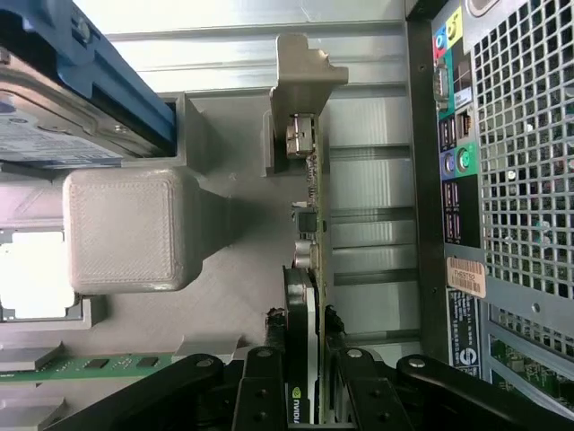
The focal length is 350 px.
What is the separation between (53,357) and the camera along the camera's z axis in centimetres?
20.7

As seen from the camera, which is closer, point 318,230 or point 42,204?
point 318,230

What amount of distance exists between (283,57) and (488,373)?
0.206 meters

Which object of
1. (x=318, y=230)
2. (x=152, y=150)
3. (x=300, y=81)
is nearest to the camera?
(x=300, y=81)

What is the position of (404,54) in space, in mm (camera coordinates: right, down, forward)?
(75, -104, 221)

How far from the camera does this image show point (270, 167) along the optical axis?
0.192 metres

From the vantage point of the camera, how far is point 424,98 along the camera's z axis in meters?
0.207

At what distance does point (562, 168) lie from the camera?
122mm

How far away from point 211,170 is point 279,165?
0.043 metres

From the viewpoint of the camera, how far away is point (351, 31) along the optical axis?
0.739 ft

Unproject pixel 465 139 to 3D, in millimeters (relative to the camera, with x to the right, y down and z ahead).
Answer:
(92, -41, 181)

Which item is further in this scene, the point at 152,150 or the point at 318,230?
the point at 152,150

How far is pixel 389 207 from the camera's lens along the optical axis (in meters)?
0.227

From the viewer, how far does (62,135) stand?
13.5 cm

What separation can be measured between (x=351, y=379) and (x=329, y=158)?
6.24 inches

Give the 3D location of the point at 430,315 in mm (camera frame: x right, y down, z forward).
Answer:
(88, 58, 214)

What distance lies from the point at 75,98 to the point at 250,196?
0.126 metres

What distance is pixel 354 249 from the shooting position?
0.744 feet

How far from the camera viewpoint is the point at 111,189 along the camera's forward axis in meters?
0.078

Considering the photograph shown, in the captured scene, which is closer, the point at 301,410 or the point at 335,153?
the point at 301,410

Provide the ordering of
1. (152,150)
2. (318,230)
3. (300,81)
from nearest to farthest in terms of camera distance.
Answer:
(300,81)
(318,230)
(152,150)

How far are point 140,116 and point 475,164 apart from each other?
157 millimetres

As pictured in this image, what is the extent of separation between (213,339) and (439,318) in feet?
0.455
